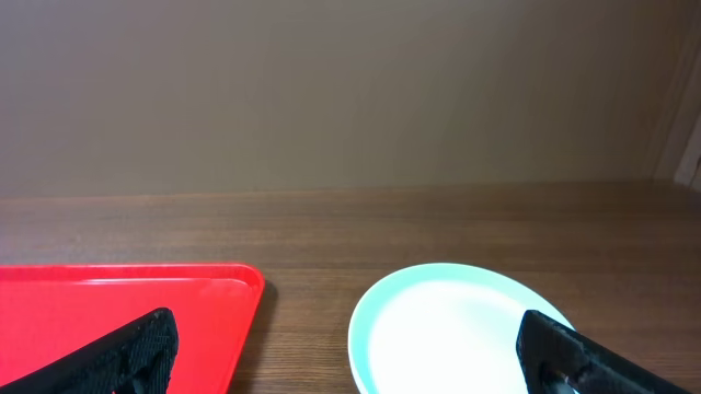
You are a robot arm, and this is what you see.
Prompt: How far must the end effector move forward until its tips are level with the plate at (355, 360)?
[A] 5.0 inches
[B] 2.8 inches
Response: [A]

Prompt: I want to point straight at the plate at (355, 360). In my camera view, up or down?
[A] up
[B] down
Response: [B]

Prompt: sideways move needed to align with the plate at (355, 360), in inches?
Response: 0.2 inches right.

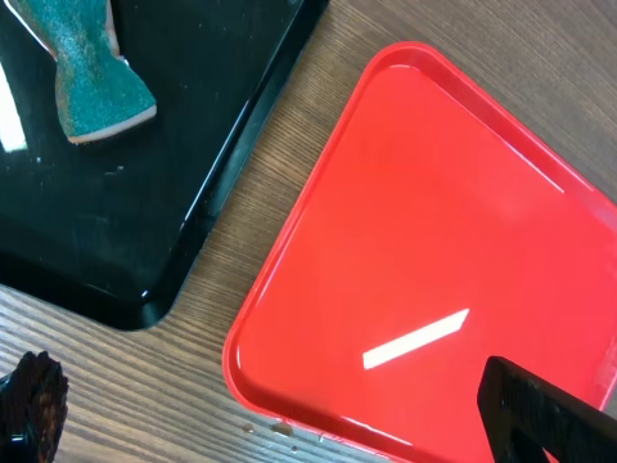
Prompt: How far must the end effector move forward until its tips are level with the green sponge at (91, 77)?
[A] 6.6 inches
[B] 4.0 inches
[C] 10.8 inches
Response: [A]

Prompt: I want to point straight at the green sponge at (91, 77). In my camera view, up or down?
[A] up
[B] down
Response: [A]

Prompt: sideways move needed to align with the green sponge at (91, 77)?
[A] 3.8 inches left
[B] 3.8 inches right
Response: [A]

